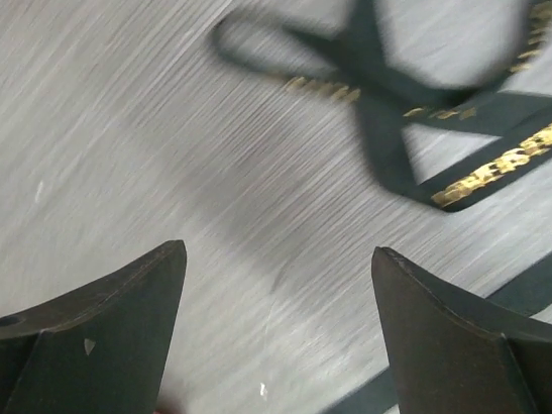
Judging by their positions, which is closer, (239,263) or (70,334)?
(70,334)

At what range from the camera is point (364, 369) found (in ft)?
0.82

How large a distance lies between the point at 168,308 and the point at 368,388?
0.18m

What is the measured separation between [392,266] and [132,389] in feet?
0.27

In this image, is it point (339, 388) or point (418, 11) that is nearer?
point (418, 11)

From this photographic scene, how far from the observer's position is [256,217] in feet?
0.79

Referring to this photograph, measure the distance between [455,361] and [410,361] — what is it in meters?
0.03

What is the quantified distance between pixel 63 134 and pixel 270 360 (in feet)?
0.63

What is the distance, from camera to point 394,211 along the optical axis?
0.751 feet

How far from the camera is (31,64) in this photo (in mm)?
237

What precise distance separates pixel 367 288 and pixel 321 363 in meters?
0.06

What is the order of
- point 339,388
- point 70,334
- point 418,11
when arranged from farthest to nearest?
point 339,388 → point 418,11 → point 70,334

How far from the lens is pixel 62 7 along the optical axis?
228mm

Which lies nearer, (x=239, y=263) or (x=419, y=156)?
(x=419, y=156)

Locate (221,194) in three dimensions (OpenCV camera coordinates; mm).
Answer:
(-33, -8, 239)

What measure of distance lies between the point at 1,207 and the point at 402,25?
0.882ft

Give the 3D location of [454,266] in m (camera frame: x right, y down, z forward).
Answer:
(0.106, 0.035, 0.231)

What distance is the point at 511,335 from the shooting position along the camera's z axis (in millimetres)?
66

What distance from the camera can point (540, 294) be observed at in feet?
0.75

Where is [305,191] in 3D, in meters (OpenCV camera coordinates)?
(0.017, -0.009, 0.233)

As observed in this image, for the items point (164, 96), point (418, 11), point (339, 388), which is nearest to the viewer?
point (418, 11)

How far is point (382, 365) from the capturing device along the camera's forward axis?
0.25 m

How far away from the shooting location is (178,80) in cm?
22.9
